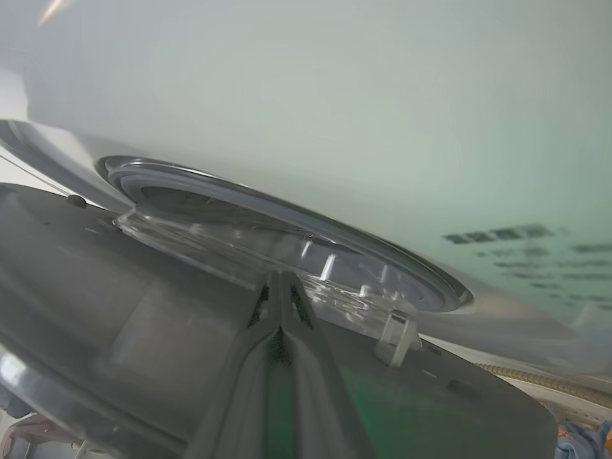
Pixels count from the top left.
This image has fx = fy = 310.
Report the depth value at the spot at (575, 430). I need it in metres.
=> Depth: 0.396 m.
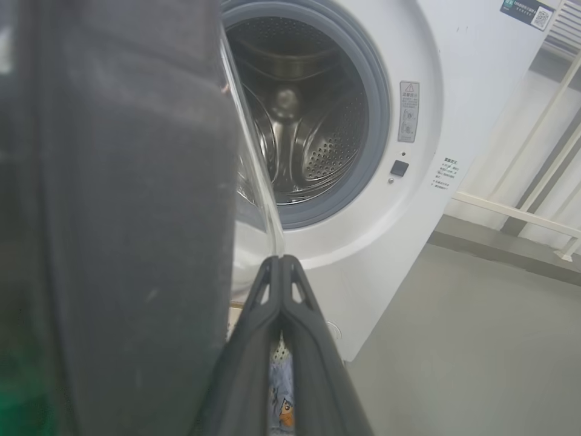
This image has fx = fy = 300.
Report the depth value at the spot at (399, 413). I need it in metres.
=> Depth: 0.603 m.
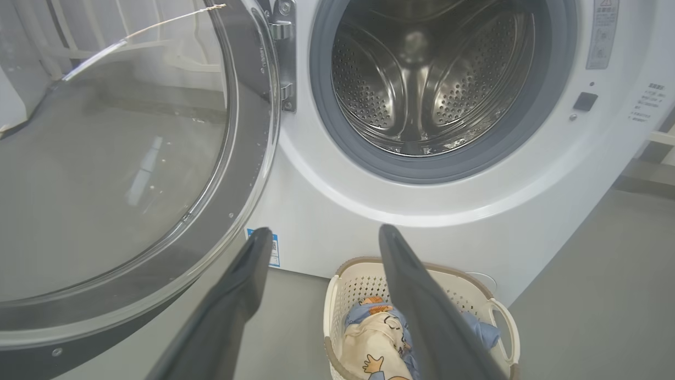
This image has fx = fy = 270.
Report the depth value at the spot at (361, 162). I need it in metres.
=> Depth: 0.433 m.
